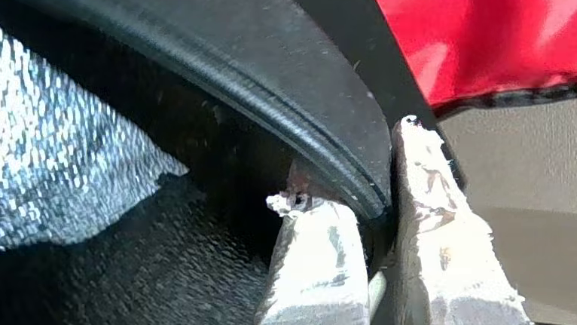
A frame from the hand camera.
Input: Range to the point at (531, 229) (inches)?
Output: 17.3 in
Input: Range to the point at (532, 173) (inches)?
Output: 15.2 in
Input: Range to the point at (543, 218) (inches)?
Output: 16.6 in
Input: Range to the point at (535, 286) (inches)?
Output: 20.0 in
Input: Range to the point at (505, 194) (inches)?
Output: 16.6 in
